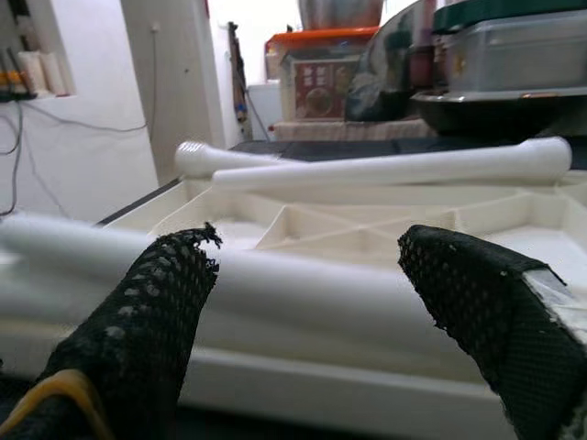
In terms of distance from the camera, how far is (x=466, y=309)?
0.08m

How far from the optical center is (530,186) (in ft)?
1.16

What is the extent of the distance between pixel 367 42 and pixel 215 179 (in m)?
0.83

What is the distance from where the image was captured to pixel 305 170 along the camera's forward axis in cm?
38.3

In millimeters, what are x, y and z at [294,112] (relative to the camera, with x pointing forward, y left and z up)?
(1137, 10, 317)

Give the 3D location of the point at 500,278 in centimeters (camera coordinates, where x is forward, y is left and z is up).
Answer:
(6.9, -3.8, -1.2)

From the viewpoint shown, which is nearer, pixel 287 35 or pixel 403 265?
pixel 403 265

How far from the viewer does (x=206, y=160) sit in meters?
0.45

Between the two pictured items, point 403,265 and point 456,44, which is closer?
point 403,265

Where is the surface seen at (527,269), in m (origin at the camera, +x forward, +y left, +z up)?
(0.067, -0.042, -0.010)

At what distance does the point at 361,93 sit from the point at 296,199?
0.78 metres

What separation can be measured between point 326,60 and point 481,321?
3.614ft

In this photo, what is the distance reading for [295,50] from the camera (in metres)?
1.08

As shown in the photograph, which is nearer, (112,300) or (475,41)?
(112,300)

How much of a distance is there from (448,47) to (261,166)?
69.3cm

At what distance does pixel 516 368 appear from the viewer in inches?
2.56

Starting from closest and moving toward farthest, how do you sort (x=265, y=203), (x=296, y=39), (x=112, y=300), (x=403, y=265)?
(x=112, y=300) → (x=403, y=265) → (x=265, y=203) → (x=296, y=39)

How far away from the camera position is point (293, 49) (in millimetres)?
1082

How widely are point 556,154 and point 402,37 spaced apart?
839 mm

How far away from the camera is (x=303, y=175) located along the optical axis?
381 mm

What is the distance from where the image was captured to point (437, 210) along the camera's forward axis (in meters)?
0.34

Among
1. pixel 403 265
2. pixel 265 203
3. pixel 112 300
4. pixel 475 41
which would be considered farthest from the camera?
pixel 475 41

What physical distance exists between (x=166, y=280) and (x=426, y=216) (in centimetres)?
29.7
